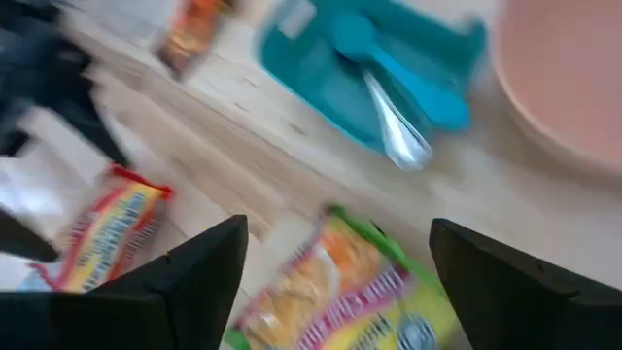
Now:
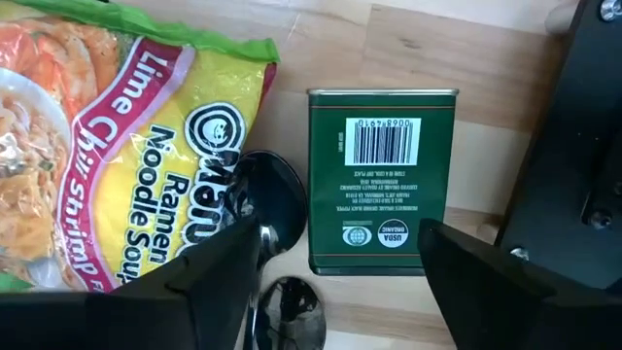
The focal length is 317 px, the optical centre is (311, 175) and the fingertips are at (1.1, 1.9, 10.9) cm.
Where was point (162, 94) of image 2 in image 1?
[393, 300]
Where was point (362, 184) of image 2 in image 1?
out of view
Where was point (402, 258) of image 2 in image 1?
out of view
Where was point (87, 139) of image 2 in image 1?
[343, 304]
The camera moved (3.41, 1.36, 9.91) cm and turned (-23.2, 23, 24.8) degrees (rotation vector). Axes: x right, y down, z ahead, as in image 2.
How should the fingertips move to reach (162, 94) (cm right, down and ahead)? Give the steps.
Match in image 1: (393, 300)
Lens distortion: small
With the camera's turn undone = (393, 300) rotated by (23.2, -23, -24.8) degrees = (279, 151)
Shift in x = 279 - 162 = 117 px
Pixels from centre = 279 - 311 = -32 px
Depth = (focal length * move right - pixels from centre * move ahead) / shift = (317 * 3.41 - (-32) * 9.91) / 117 = (1080.97 - (-317.12)) / 117 = 1398.09 / 117 = 11.9 cm
Right of the camera = (x - centre x) * depth / focal length = (162 - 311) * 11.9 / 317 = -5.6 cm
Down from the camera = (y - centre y) * depth / focal length = (94 - 175) * 11.9 / 317 = -3.0 cm
From the fingertips = (right, down, depth) - fingertips = (-5.6, -3.0, 11.9) - (1.1, 1.9, 10.9) = (-6.7, -4.9, 1.0) cm
Between the fingers? no
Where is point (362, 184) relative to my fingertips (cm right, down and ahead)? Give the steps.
Match in image 1: out of view, so can't triangulate
Estimated depth ≈ 13.0 cm
Right of the camera = (x - centre x) * depth / focal length = (362 - 311) * 13.0 / 317 = 2.1 cm
Down from the camera = (y - centre y) * depth / focal length = (184 - 175) * 13.0 / 317 = 0.4 cm
From the fingertips = (right, down, depth) - fingertips = (2.1, 0.4, 13.0) - (1.1, 1.9, 10.9) = (1.0, -1.5, 2.1) cm
Between the fingers? no
